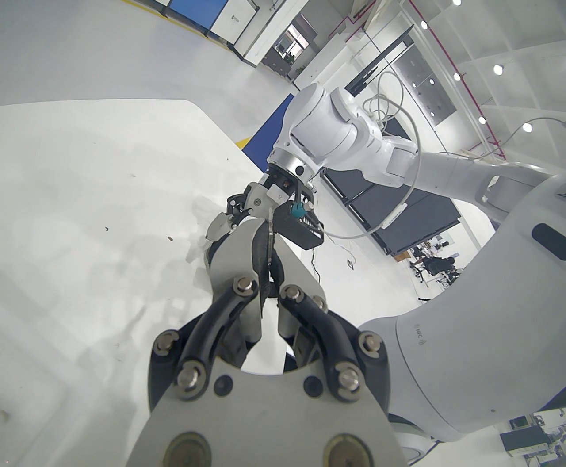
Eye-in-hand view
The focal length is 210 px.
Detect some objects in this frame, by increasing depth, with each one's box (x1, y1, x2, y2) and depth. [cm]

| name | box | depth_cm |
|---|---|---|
| white cabinet | [210, 0, 256, 44] | 409.4 |
| black office chair | [413, 263, 442, 283] | 536.6 |

